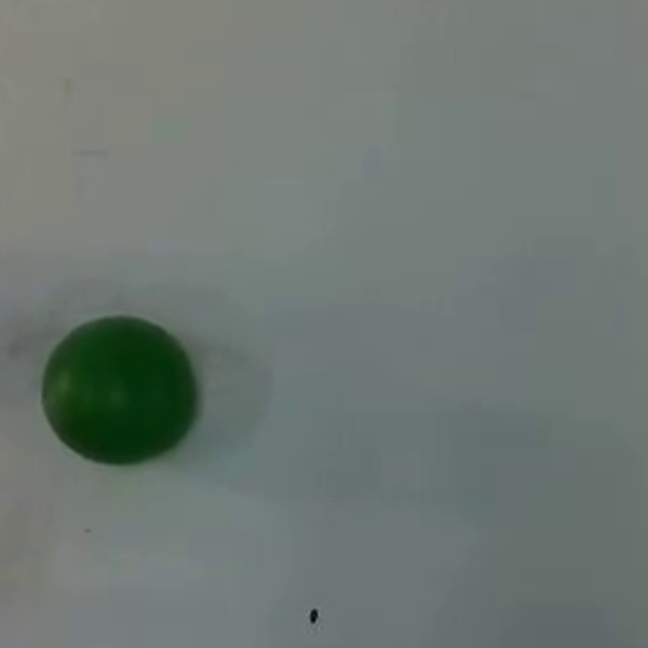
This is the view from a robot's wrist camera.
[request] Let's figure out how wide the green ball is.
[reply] It measures about 4.3 centimeters.
